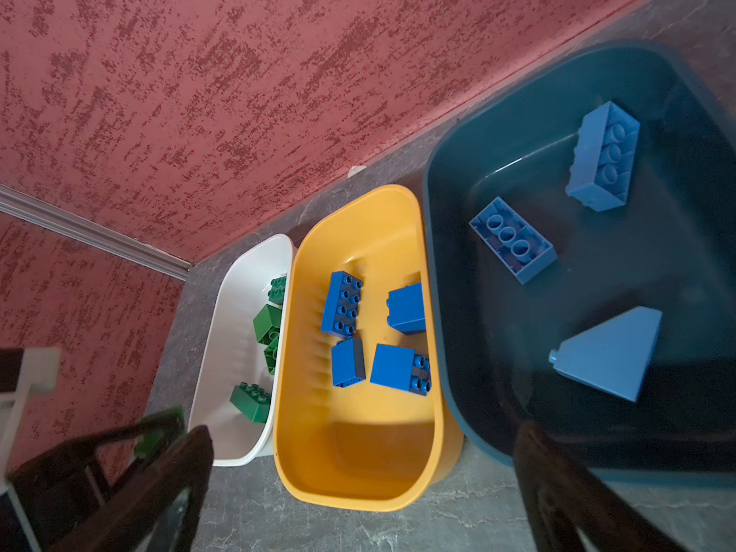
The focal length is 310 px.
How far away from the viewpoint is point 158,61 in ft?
1.143

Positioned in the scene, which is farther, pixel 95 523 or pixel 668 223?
pixel 668 223

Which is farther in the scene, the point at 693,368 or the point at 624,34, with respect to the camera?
the point at 624,34

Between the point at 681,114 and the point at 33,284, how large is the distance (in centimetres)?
92.2

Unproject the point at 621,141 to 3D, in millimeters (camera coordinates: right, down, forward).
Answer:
(183, -91, 227)

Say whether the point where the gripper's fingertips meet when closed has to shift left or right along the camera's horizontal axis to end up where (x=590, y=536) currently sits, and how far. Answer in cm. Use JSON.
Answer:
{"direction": "right", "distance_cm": 5.0}

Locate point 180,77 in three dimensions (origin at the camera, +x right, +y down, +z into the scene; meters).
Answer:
(-0.228, -0.226, 0.364)

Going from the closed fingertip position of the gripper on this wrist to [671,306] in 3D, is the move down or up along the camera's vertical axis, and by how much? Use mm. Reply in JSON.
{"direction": "up", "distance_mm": 31}

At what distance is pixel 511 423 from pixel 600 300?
0.323ft

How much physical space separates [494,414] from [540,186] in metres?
0.176

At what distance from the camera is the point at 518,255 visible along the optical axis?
23.5cm

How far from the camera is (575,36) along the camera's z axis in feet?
1.033

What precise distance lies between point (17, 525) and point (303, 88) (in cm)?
42.8

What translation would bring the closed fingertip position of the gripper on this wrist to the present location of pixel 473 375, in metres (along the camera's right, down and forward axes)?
(0.076, 0.016, 0.123)

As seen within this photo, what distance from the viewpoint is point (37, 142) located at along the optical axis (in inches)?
18.03

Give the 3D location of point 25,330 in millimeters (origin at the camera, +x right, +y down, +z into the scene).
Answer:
(-635, 94, 557)

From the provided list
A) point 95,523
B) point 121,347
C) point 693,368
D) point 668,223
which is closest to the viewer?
point 95,523

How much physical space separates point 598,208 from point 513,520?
0.207 metres

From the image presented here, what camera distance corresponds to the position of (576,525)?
0.235 feet

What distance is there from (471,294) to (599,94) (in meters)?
0.165

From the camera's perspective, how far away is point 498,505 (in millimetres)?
214

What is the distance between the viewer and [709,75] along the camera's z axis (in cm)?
22.3

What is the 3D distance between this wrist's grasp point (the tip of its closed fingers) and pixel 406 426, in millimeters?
190

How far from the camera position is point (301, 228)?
495 mm

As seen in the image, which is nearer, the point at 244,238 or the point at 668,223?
the point at 668,223

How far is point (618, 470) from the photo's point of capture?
137mm

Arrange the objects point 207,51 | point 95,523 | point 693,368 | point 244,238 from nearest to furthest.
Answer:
point 95,523
point 693,368
point 207,51
point 244,238
